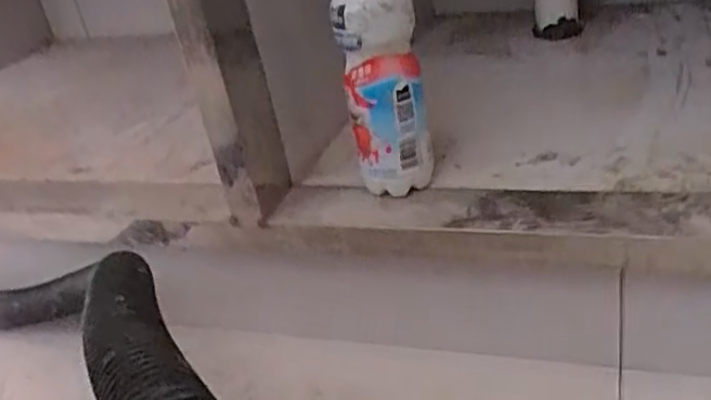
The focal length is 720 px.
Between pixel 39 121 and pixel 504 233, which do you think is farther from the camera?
pixel 39 121

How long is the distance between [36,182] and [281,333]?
0.976ft

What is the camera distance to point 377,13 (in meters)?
0.468

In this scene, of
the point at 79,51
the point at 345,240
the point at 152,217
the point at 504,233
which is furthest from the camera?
the point at 79,51

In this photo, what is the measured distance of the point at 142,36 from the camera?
1128mm

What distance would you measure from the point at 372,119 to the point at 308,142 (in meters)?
0.178

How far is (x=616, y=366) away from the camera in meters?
0.565

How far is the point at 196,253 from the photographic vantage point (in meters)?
0.628

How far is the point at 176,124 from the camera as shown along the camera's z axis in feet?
2.966

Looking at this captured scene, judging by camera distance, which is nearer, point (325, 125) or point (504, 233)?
point (504, 233)

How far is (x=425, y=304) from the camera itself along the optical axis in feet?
1.927

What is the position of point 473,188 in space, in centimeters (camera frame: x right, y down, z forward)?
(9.2, -0.9, 55.4)

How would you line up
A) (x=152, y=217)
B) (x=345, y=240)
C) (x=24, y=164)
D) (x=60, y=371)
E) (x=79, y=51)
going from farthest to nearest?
(x=79, y=51) > (x=24, y=164) > (x=60, y=371) > (x=152, y=217) > (x=345, y=240)

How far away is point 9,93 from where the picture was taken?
1110 mm

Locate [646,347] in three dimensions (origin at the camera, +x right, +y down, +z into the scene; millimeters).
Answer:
(221, 112, 541)

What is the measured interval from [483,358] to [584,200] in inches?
6.88

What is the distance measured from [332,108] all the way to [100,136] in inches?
13.54

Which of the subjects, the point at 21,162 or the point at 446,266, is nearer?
the point at 446,266

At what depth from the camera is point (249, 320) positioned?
0.669m

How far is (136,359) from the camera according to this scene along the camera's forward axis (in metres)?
0.294

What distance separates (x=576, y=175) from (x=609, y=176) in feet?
0.094

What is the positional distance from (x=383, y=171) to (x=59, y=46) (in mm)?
929

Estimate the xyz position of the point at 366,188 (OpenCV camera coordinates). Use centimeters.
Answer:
(0.9, -1.0, 57.8)
